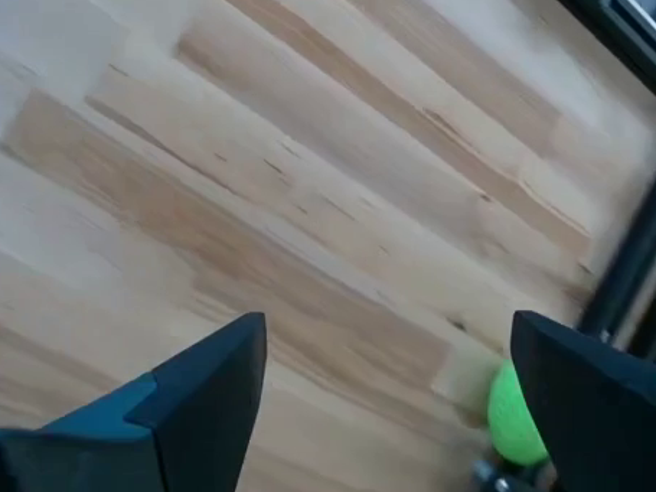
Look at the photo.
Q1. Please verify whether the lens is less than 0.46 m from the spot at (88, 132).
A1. Yes

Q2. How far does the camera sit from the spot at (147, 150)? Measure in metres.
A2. 0.262 m

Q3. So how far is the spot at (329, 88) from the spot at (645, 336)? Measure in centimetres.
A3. 30.9 cm

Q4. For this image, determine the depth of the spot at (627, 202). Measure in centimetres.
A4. 35.6 cm

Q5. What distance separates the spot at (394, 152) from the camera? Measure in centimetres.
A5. 30.2 cm

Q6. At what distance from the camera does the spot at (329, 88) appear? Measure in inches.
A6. 11.3 in

